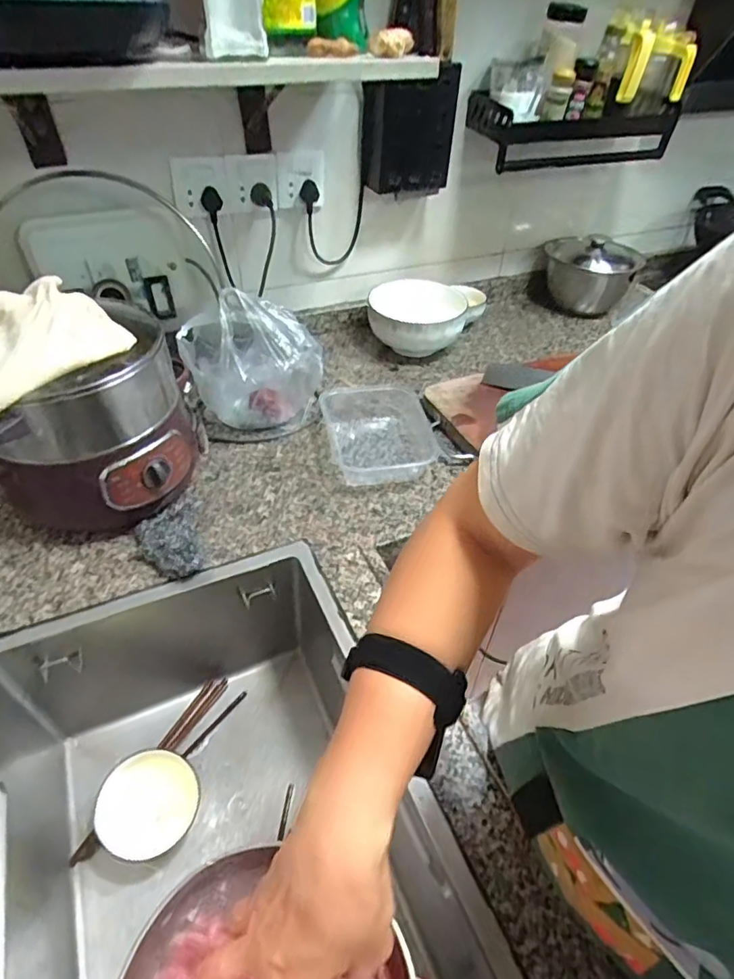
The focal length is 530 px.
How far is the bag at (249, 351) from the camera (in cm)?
81.5
